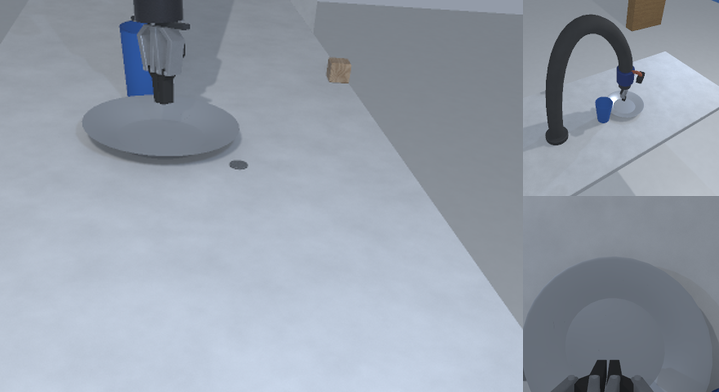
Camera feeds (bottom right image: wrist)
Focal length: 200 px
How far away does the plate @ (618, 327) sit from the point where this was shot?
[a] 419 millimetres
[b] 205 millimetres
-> [b]
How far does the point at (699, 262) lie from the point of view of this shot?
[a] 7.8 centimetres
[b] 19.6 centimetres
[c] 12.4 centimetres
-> [b]
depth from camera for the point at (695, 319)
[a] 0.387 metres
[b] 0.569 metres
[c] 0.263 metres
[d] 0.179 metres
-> [d]
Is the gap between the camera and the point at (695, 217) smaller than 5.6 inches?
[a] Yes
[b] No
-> [b]
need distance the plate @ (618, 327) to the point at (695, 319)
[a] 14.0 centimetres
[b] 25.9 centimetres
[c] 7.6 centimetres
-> [c]
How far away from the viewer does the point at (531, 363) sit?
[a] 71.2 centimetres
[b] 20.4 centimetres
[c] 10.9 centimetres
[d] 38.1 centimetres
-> [b]
